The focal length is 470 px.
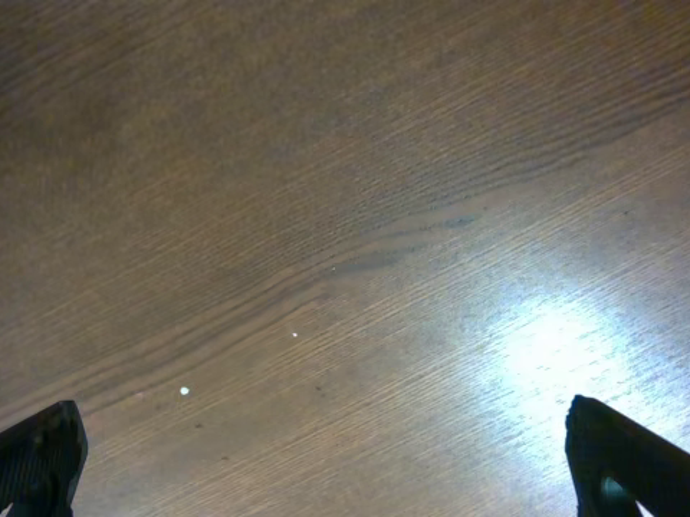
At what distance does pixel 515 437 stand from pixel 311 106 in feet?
0.792

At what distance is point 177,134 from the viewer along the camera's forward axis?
0.819 feet

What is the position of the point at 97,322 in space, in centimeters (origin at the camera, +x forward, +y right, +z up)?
(26.0, -14.4, -3.7)

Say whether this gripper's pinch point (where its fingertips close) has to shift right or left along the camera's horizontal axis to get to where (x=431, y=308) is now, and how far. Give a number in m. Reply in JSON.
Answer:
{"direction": "right", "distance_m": 0.059}

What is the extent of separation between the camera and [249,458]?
0.286m

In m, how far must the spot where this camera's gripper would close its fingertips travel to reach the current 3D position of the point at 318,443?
0.211

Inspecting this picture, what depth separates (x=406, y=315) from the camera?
28.4 centimetres

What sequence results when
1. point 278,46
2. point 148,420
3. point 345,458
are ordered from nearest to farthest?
point 278,46, point 148,420, point 345,458

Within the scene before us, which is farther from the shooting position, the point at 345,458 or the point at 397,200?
the point at 345,458

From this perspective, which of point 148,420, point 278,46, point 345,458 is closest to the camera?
point 278,46

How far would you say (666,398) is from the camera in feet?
1.041

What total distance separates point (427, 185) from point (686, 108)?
16.0cm

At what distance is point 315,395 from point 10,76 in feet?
0.809

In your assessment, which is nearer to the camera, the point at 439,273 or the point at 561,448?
the point at 439,273

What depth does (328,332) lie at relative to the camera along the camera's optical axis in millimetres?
279

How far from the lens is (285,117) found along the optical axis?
25.6 centimetres

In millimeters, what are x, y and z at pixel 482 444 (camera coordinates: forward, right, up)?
(305, 87, -119)

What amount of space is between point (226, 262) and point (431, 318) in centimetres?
12.7

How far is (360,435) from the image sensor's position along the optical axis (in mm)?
293

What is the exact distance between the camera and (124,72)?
24.1 cm

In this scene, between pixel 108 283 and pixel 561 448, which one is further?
pixel 561 448

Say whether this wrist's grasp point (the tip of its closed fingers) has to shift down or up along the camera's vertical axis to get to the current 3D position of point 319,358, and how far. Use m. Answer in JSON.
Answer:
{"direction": "down", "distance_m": 0.026}

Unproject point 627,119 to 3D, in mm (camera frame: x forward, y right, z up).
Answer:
(283, 164, 81)

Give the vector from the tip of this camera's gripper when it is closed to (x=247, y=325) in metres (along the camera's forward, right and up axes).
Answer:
(0.178, -0.050, -0.005)

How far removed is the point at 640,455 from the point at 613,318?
0.256 meters

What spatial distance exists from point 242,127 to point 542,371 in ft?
0.773

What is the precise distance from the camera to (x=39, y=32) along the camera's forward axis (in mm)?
232
